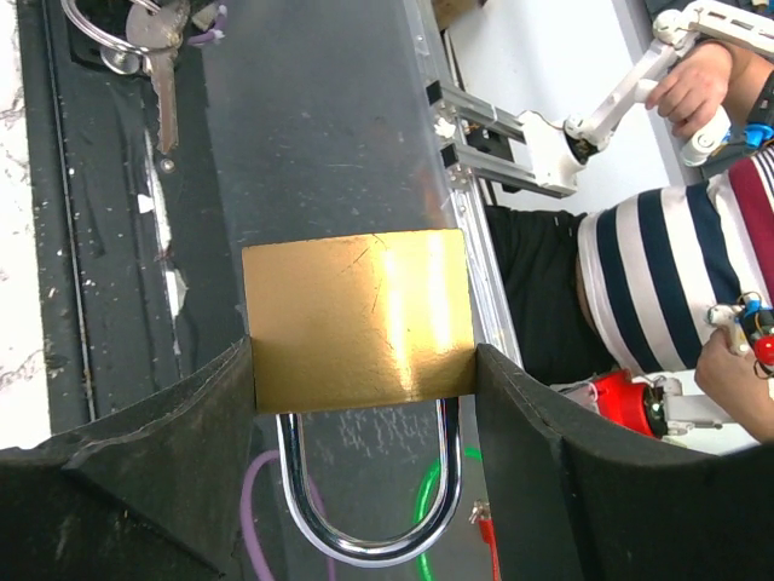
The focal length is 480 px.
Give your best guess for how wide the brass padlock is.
0.064m or so.
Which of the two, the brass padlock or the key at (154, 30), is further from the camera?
The key is farther.
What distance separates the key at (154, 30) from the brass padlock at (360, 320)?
Roughly 0.415m.
